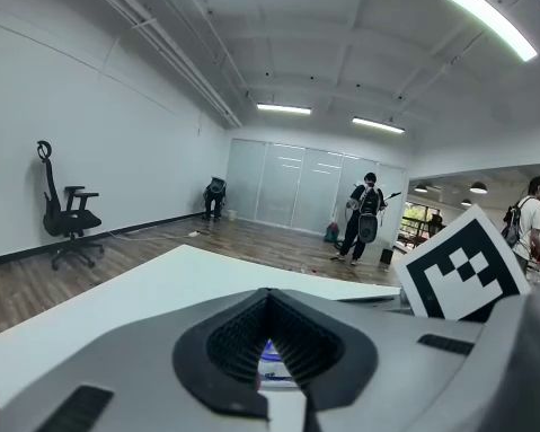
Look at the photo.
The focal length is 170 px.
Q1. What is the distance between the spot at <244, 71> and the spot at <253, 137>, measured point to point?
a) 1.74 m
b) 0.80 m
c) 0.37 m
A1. a

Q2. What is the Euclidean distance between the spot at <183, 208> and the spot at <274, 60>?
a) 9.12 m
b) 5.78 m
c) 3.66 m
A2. c

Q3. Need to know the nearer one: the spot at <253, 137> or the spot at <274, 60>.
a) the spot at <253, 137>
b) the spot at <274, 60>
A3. b

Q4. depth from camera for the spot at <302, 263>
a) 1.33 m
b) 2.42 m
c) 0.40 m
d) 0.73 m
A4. b

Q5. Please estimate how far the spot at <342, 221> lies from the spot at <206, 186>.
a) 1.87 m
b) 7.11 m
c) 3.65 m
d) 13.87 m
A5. c

